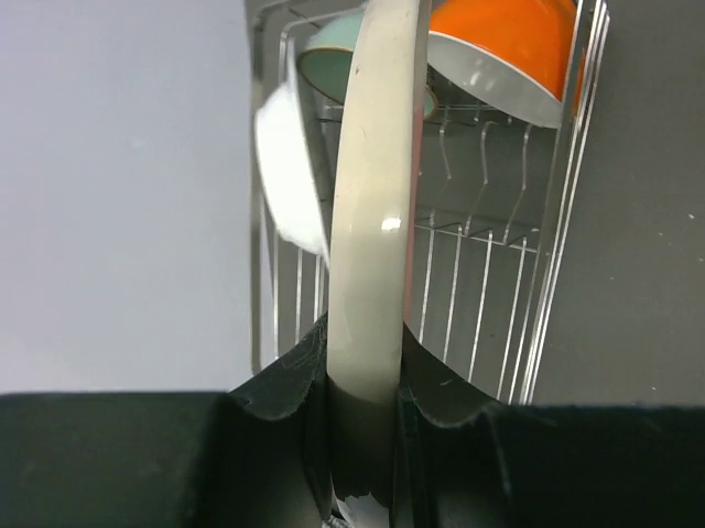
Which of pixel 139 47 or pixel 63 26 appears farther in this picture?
pixel 139 47

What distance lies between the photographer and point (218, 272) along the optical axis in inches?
23.41

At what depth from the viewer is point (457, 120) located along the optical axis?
0.396m

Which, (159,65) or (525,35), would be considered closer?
(525,35)

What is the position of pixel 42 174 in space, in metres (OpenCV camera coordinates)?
(-0.332, -0.095, 0.448)

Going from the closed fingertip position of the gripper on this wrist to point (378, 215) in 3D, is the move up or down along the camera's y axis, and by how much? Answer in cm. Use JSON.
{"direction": "up", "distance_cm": 3.0}

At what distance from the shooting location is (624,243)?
320 mm

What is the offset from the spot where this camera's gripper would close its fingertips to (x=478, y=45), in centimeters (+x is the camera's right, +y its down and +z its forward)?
(6.7, -14.2, 9.1)

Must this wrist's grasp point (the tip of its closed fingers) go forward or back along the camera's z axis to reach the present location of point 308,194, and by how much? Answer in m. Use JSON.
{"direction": "forward", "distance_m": 0.160}

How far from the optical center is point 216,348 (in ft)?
1.966

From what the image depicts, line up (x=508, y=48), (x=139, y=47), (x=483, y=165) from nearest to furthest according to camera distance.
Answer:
(x=508, y=48)
(x=483, y=165)
(x=139, y=47)

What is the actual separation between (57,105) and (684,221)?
1.921ft

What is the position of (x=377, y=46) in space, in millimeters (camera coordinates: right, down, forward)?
(4, -50, 98)

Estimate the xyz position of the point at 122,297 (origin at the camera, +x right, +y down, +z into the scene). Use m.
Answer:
(-0.281, 0.039, 0.510)

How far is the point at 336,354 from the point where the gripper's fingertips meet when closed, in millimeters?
56

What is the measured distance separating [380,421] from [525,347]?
33.1 cm

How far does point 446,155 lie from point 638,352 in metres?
0.231

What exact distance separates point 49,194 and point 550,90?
1.595 feet

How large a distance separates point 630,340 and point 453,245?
0.554 feet

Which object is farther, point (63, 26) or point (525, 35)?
point (63, 26)

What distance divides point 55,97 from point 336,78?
0.314 m

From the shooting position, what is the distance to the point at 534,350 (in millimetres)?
380

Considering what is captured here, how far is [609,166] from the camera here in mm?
318

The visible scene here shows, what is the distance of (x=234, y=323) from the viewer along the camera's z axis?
61.6 centimetres

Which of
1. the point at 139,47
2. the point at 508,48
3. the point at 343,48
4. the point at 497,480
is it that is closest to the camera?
the point at 497,480

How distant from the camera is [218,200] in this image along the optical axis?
0.589 m

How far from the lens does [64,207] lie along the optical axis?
46.3 centimetres
